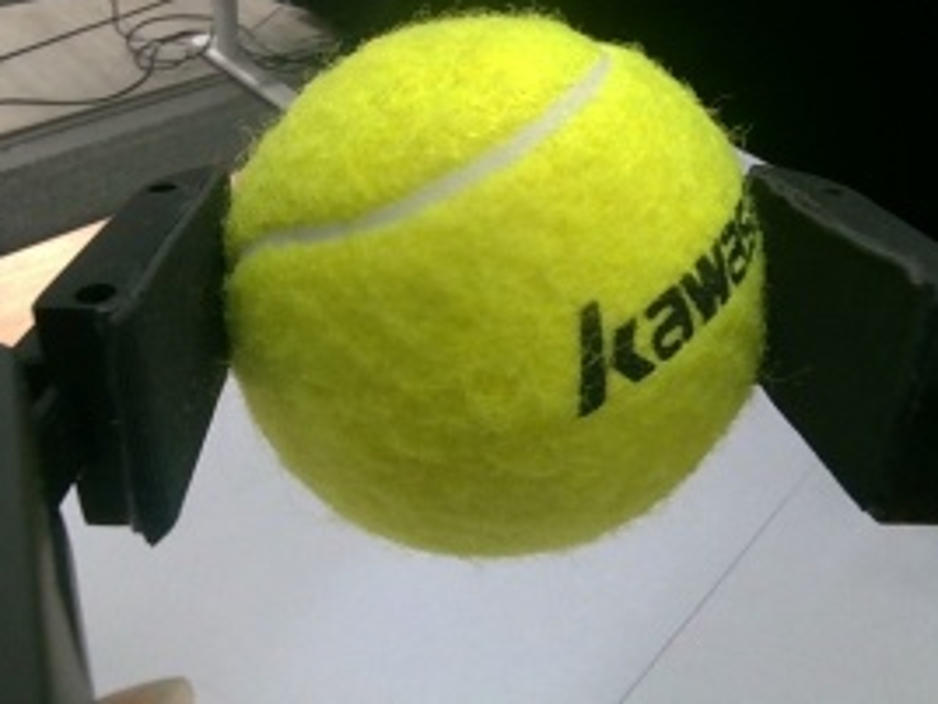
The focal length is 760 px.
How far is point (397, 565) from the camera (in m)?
0.311
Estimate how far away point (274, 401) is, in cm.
7.5
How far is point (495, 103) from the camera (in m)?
0.066
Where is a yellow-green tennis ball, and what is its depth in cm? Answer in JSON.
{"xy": [495, 243], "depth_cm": 6.2}
